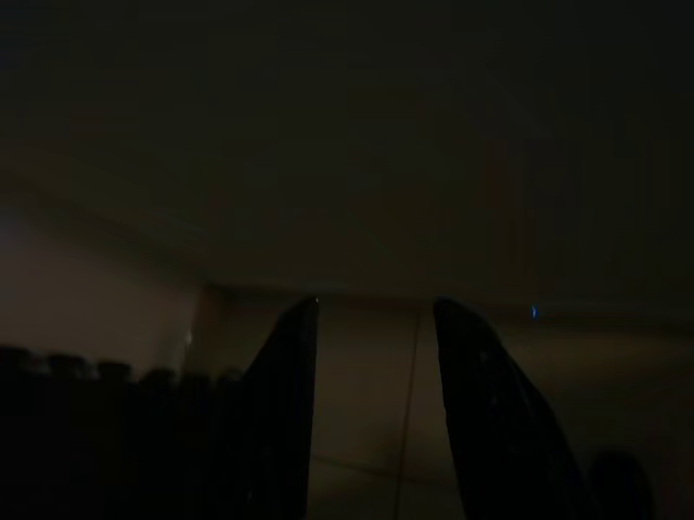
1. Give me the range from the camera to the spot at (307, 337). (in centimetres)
~9.4 cm
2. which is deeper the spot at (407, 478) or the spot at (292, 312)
The spot at (407, 478)
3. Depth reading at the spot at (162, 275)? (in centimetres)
~75.5 cm
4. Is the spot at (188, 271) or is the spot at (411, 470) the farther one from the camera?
The spot at (188, 271)
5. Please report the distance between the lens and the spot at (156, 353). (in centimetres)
~74.8 cm
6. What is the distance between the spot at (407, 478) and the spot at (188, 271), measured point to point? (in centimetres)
~50.7 cm
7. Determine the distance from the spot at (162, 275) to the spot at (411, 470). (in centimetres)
~51.9 cm
